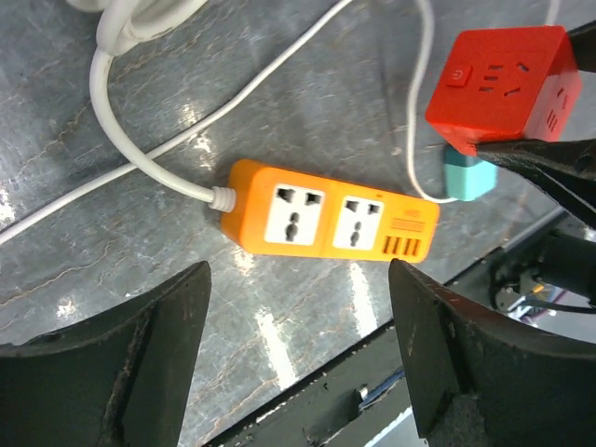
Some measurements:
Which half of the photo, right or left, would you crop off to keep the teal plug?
Left.
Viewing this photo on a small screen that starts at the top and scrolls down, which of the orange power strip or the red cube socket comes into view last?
The orange power strip.
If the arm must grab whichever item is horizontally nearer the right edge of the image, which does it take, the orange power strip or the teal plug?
The teal plug.
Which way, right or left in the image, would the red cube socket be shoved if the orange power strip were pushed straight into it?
Right.
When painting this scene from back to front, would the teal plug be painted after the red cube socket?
No.
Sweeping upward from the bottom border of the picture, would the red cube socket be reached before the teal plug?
No.
